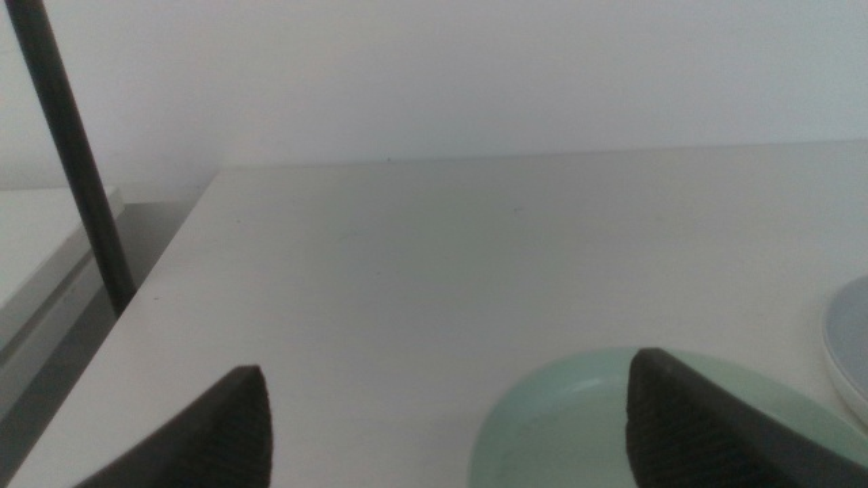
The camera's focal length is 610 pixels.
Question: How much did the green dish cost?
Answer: I can't tell what the dish cost from a photo.

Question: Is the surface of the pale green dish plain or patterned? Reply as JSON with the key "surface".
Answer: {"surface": "plain"}

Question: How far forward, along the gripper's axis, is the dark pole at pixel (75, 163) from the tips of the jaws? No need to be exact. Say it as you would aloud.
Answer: Eleven inches.

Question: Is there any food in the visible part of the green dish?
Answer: No, the part of the green dish that can be seen is empty.

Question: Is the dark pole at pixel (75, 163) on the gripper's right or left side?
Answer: Left.

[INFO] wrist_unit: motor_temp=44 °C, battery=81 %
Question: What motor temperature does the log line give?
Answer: The log line gives a motor temperature of 44 °C.

